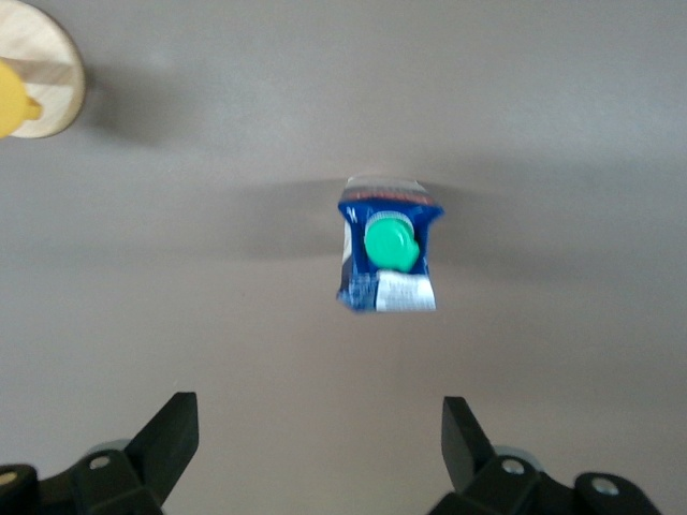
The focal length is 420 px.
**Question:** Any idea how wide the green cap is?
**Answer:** 3.3 centimeters

